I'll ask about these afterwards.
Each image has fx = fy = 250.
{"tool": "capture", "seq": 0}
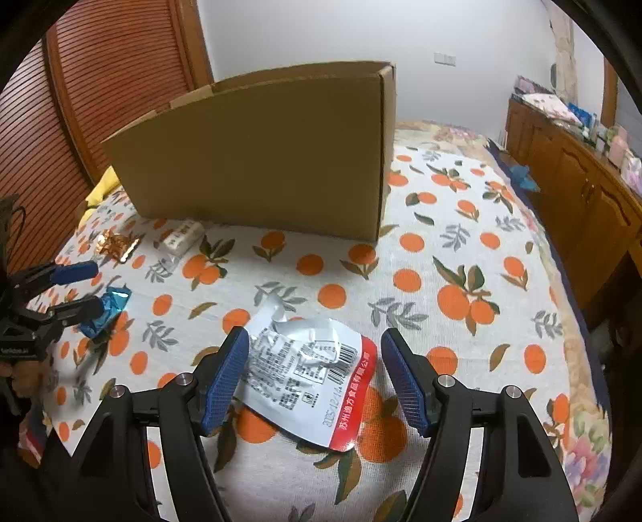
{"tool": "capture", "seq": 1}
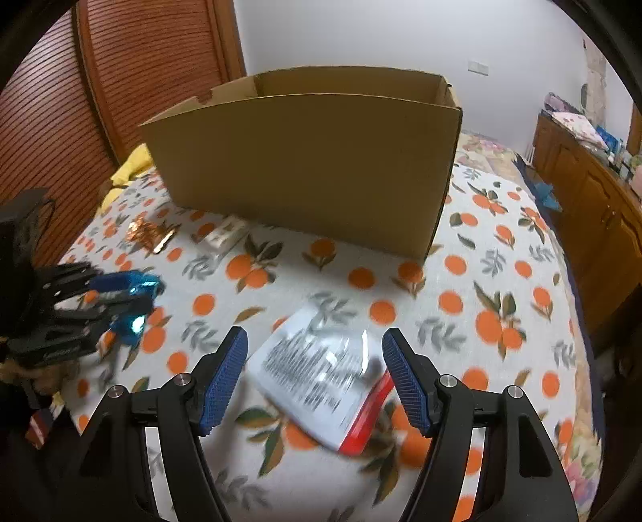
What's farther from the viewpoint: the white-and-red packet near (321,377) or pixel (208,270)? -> Probably pixel (208,270).
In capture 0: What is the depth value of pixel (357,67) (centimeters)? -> I'd say 25.1 cm.
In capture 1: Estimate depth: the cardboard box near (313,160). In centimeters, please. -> Roughly 15.6 cm from the viewpoint.
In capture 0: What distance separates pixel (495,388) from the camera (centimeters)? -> 10.2 cm or so.
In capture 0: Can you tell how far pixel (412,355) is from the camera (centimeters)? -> The depth is 9.1 cm.
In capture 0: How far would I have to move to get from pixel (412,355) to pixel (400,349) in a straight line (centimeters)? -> approx 0.7 cm
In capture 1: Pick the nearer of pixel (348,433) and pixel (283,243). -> Pixel (348,433), by the look of it.
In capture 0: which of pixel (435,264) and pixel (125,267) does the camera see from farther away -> Pixel (125,267), it's more distant.
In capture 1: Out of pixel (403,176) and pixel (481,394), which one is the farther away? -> Probably pixel (403,176).
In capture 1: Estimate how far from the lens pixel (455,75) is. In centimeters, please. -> 119.8 cm from the camera.
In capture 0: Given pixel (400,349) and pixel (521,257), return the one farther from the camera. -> It would be pixel (521,257).
